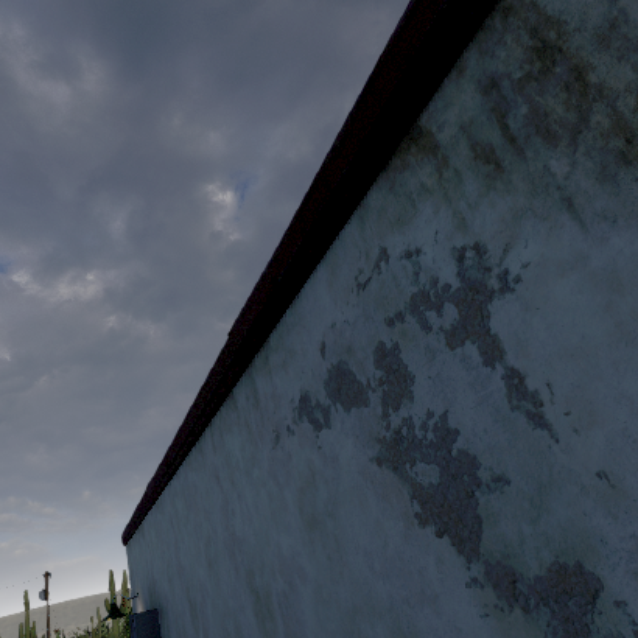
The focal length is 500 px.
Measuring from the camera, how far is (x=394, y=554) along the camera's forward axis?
207 centimetres

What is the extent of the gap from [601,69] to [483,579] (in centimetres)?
148

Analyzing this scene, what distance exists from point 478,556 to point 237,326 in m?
2.13

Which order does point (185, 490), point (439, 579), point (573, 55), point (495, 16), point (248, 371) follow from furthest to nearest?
point (185, 490) → point (248, 371) → point (439, 579) → point (495, 16) → point (573, 55)

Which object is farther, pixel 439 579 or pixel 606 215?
pixel 439 579

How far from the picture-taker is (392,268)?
203 cm

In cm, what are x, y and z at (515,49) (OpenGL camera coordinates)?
(53, 75, -153)

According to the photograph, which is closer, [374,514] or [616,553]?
[616,553]

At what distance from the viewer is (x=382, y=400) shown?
2.11 metres

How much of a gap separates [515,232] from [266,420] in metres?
2.11

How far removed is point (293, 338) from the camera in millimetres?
2825

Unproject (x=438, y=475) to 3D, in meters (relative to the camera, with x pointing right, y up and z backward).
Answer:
(0.42, -0.57, -1.84)

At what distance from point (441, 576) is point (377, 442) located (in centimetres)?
55

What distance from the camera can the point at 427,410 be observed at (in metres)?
1.88

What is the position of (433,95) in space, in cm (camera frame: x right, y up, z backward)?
(37, 75, -181)

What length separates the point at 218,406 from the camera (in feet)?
13.3

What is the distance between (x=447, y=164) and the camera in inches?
69.5

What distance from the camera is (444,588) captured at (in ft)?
5.98

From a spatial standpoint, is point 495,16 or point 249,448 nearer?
point 495,16

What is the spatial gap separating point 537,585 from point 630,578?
288 millimetres

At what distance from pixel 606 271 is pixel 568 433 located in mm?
426

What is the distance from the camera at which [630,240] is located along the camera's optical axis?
1.27m

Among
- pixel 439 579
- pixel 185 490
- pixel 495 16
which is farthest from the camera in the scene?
pixel 185 490
